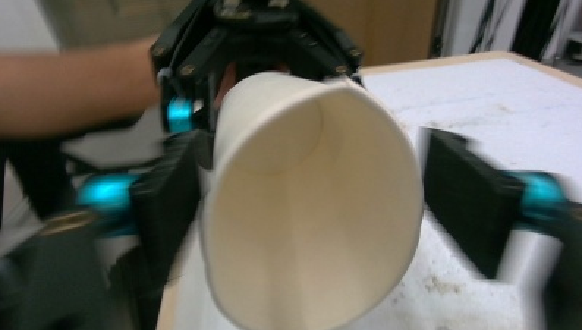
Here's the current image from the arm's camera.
Point (446, 126) and point (10, 25): how much farther off is the second one in millimeters? Digits only. 1145
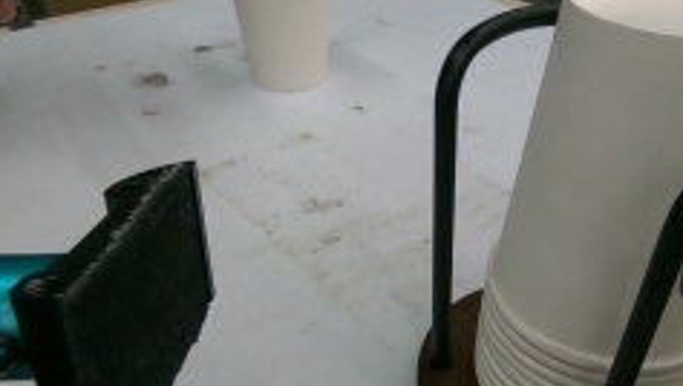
Point (177, 344) and point (577, 364): how much farther off is the second one in millimeters? Digits only. 73
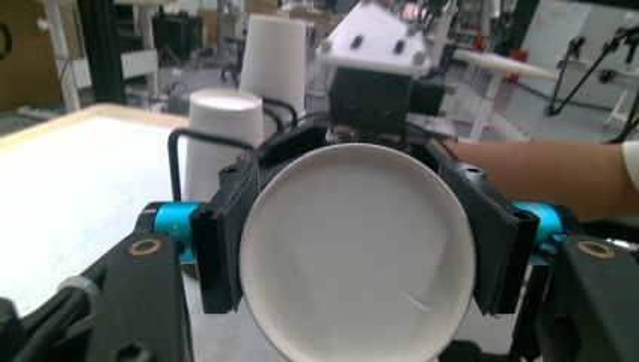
Point (59, 107) and point (201, 55): how much farther off is the second one in millimeters? Digits only. 1616
